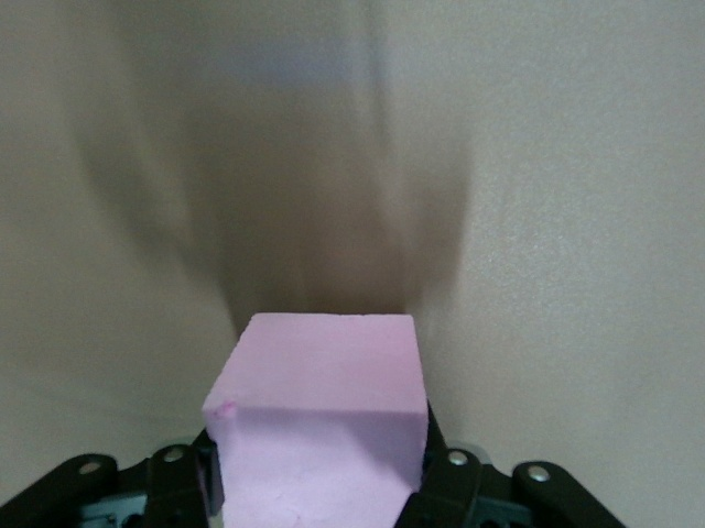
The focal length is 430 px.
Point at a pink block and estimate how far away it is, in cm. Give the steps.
Position in the image: (314, 407)
Opposite edges: (206, 420), (426, 420)
Span in pixels = 426 - 206 = 220 px
Actual span ~ 6.1 cm
Distance from the camera = focal length * actual span / span in pixels = 430 * 6.1 / 220 = 11.9 cm
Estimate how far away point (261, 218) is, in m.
0.167
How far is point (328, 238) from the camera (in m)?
0.167
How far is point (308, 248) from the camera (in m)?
0.170
